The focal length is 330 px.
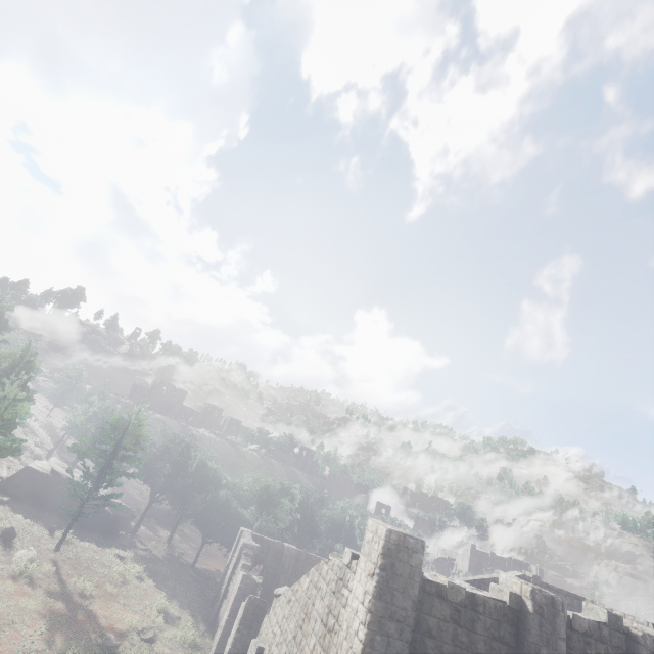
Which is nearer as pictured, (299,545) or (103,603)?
(103,603)

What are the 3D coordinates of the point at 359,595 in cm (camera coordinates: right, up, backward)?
(91, -756, -922)

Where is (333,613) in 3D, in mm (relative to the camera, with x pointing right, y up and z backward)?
(217, -9375, -10695)

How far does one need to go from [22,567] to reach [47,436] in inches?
1659

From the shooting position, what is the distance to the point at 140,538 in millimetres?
38656

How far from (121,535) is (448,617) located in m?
38.0

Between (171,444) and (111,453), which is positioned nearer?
(111,453)

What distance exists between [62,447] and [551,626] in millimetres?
70174

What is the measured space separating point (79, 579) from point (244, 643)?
42.3 ft

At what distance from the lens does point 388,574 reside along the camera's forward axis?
891 cm

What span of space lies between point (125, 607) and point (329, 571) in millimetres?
21379

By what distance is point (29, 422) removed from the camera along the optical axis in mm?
48031

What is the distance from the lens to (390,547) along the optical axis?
9164 millimetres

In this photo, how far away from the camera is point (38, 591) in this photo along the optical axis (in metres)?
20.3

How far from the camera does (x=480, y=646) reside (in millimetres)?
9289

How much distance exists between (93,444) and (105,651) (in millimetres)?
13497

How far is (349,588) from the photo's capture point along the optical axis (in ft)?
34.0

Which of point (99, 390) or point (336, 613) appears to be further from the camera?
point (99, 390)

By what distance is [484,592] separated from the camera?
10.3 metres

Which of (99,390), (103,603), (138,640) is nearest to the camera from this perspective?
(138,640)

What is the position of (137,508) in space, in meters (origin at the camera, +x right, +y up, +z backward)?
(-29.60, -28.32, -51.06)

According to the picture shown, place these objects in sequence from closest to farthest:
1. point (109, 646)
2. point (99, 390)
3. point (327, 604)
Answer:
point (327, 604) → point (109, 646) → point (99, 390)

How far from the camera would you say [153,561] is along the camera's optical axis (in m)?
33.5
